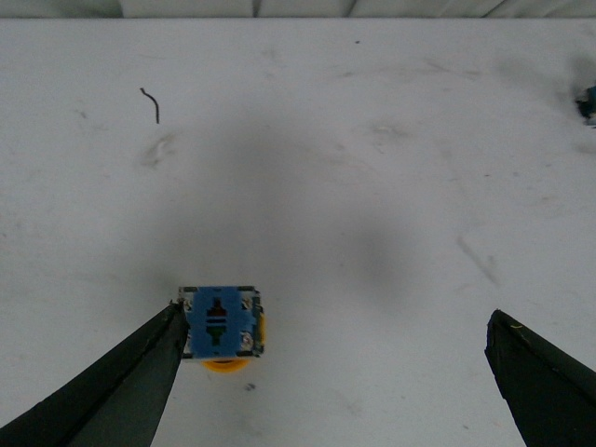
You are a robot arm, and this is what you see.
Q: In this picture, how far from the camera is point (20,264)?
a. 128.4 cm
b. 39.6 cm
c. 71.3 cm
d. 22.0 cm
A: d.
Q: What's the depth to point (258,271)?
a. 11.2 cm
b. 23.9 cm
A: b.
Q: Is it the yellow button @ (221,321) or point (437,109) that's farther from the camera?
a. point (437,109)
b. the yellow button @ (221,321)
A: a.
